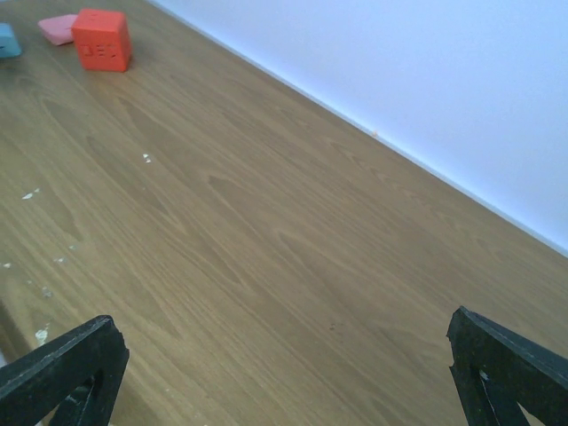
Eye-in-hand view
nearest to cam (point (340, 332)|point (480, 195)): Point (340, 332).
nearest to cam (point (248, 372)|point (520, 69)): Point (248, 372).
nearest to cam (point (87, 82)|point (279, 388)): Point (279, 388).
depth reading for point (332, 76): 520 mm.
d(point (520, 69), point (332, 76)): 243 mm.
distance between point (87, 82) and point (340, 332): 466 mm.
